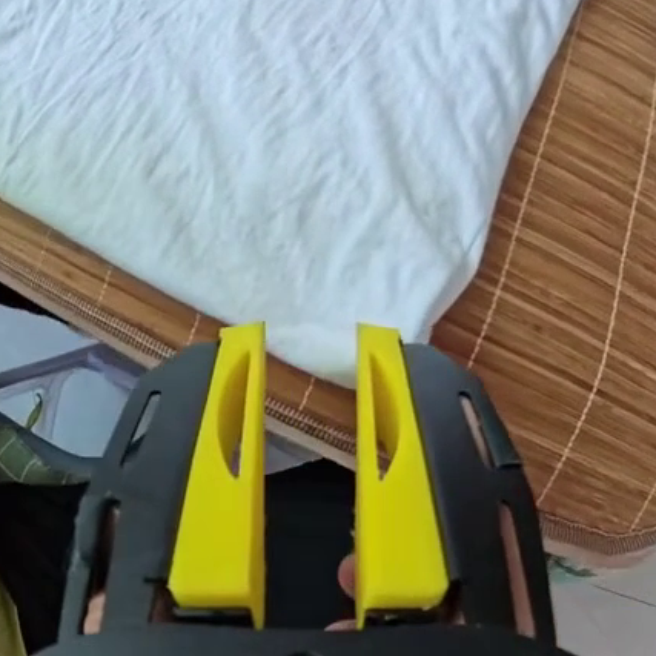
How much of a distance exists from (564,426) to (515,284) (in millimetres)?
74

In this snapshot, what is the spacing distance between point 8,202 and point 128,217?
0.099 meters

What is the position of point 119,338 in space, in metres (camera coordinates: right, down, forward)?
(-0.113, 0.005, 0.216)

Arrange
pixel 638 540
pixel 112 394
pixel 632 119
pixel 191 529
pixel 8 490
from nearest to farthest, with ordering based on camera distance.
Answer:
pixel 191 529
pixel 638 540
pixel 632 119
pixel 8 490
pixel 112 394

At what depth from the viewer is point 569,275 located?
0.202 metres

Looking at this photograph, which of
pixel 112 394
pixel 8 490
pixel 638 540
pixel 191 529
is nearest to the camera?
pixel 191 529

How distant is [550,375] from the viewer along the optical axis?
192 millimetres

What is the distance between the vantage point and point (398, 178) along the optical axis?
192 mm

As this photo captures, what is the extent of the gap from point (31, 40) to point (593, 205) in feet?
1.320

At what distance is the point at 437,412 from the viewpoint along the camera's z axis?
0.088 meters

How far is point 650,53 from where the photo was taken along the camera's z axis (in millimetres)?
215

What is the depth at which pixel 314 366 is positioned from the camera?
182 millimetres

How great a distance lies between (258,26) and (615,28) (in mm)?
243

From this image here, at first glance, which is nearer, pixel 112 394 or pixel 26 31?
pixel 26 31

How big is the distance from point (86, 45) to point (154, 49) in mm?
59

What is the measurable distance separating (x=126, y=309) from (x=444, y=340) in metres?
0.163

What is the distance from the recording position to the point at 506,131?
0.205 metres

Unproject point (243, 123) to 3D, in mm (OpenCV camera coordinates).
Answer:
(-44, -108, 210)

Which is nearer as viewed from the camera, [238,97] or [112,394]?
[238,97]

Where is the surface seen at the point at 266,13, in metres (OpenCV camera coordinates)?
(-0.037, -0.197, 0.227)

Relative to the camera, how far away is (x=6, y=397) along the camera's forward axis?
1.413ft

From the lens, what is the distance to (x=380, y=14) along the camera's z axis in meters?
0.222

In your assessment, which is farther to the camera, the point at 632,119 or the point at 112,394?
the point at 112,394
